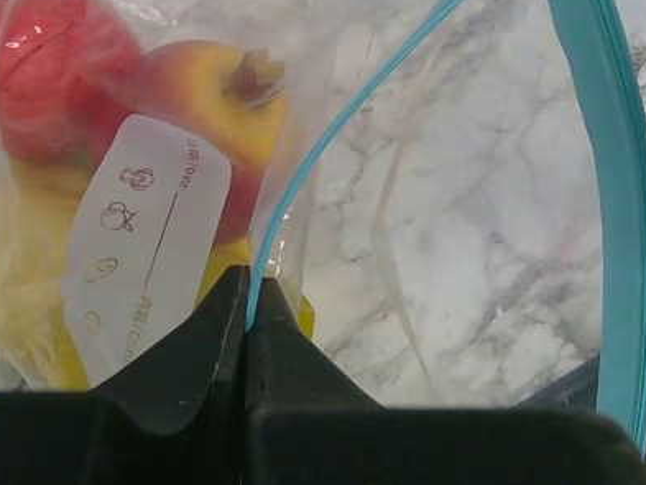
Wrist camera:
### Who is nearer to the camera, point (179, 408) or point (525, 377)? Answer in JSON.
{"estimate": "point (179, 408)"}

### Who is nearer to the camera, point (344, 388) or point (165, 267)? Answer in JSON.
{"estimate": "point (344, 388)"}

### Who is nearer to the camera, point (318, 416) or point (370, 194)? Answer in JSON.
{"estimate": "point (318, 416)"}

